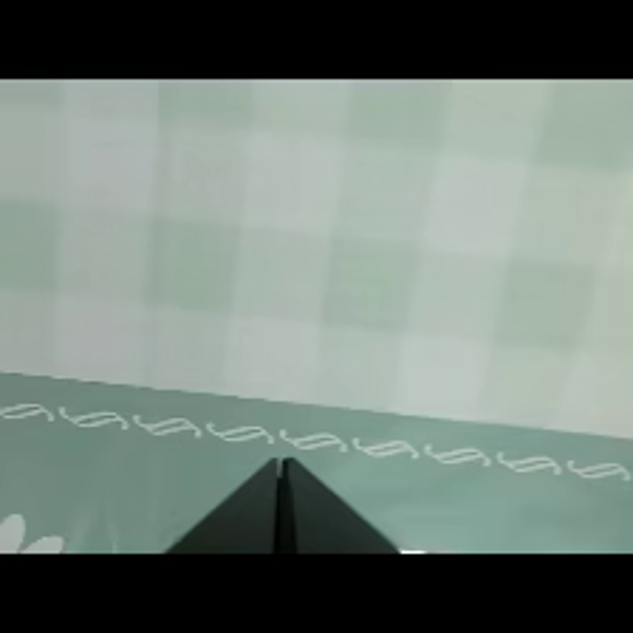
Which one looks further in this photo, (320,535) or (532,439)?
(532,439)

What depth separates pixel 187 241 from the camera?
0.296 metres

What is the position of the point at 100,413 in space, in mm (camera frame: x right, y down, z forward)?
(-87, 31, 323)

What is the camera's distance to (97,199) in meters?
0.291

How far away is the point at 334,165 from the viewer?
0.284 m

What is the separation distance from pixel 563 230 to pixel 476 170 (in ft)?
0.160

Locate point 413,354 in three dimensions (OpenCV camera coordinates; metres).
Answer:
(0.067, 0.001, 0.310)

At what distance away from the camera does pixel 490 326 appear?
0.306 m

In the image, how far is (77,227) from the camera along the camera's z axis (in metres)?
0.295

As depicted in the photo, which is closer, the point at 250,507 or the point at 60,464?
the point at 250,507

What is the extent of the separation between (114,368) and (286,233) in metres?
0.106

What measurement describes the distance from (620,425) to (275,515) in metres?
0.232

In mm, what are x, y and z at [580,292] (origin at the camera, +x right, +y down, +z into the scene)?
(142, -27, 300)

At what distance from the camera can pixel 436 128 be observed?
10.93 inches

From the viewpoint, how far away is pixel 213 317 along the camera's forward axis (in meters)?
0.307

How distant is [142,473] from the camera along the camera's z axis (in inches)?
13.07

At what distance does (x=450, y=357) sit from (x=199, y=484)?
0.465 ft

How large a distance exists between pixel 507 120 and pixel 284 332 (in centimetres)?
13.4

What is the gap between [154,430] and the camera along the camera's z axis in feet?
1.065

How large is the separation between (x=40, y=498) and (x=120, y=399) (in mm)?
71

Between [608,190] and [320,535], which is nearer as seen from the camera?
[320,535]
